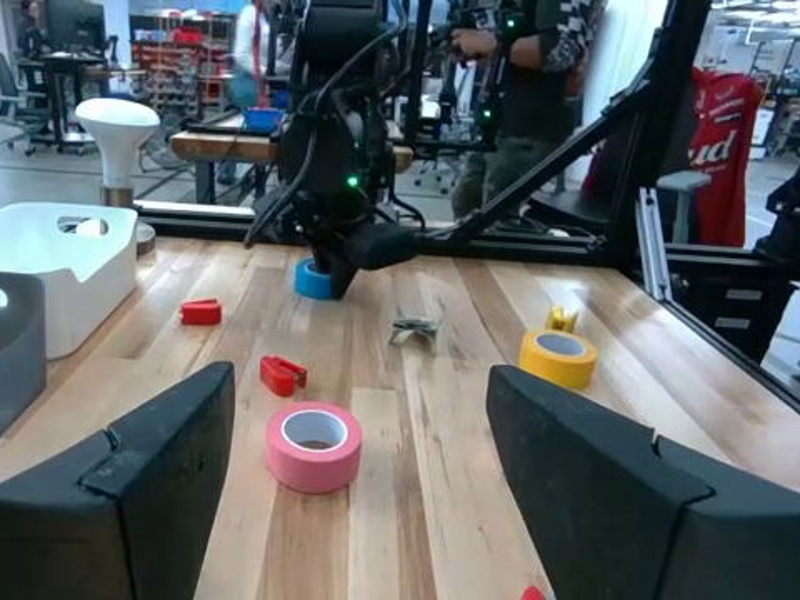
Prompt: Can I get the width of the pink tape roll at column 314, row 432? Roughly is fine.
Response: The pink tape roll at column 314, row 432: about 0.06 meters.

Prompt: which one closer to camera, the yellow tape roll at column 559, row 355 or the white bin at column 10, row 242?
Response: That's the yellow tape roll.

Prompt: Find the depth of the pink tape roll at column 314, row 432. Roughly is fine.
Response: Somewhere near 0.35 meters.

